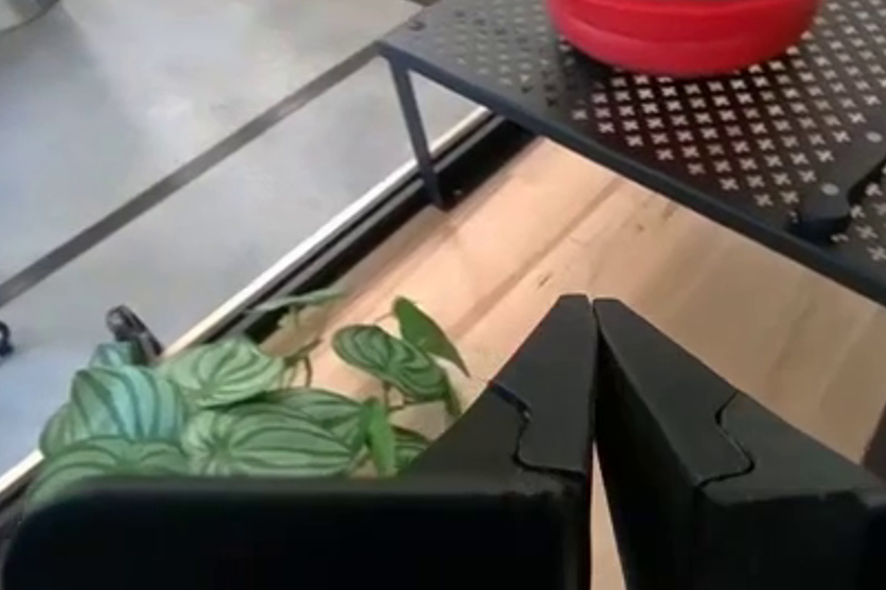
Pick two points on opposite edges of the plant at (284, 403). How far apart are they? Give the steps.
True size ≈ 16.2 cm
Edge pixels: (40, 441), (446, 378)
Apparent size = √((446 - 40)² + (441 - 378)²) = 411 px
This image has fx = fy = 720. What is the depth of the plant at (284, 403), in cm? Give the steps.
Depth = focal length × true size / apparent size = 720 × 16.2 / 411 = 28.4 cm
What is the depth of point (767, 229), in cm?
28.6
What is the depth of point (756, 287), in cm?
42.9
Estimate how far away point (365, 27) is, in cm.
232.9
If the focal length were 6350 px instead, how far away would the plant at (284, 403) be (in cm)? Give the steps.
Depth = focal length × true size / apparent size = 6350 × 16.2 / 411 = 250.3 cm
